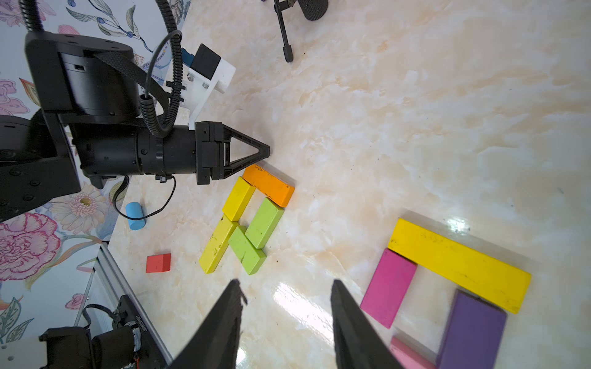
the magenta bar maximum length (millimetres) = 60
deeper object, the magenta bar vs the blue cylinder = blue cylinder
